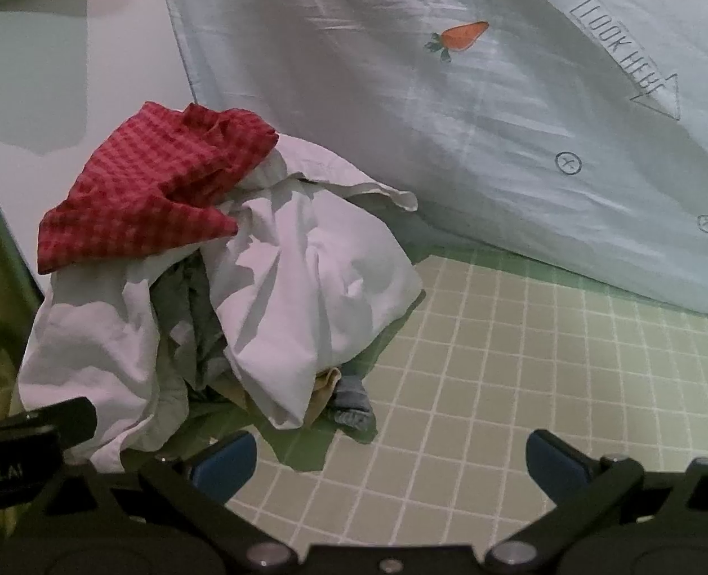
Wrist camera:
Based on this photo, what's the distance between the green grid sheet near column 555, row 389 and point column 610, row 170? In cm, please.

25.6

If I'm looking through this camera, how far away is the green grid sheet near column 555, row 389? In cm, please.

35.6

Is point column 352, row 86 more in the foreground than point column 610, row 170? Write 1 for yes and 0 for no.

0

